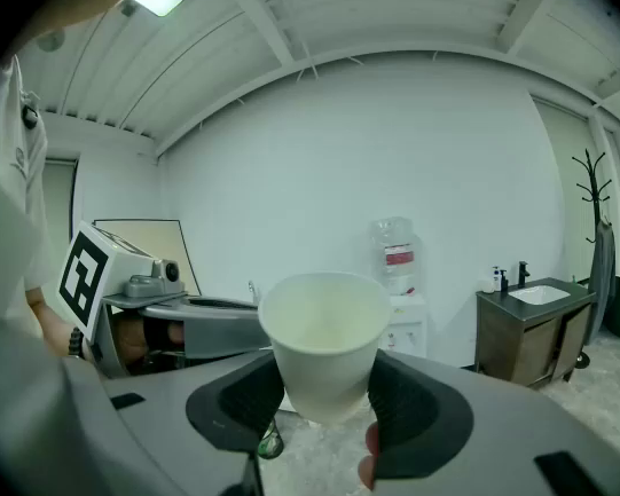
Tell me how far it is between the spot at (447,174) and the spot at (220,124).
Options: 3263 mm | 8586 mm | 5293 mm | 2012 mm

2012 mm

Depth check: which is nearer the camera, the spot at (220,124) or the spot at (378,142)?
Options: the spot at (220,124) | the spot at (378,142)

the spot at (378,142)

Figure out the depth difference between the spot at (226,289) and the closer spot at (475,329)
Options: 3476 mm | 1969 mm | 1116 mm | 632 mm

632 mm

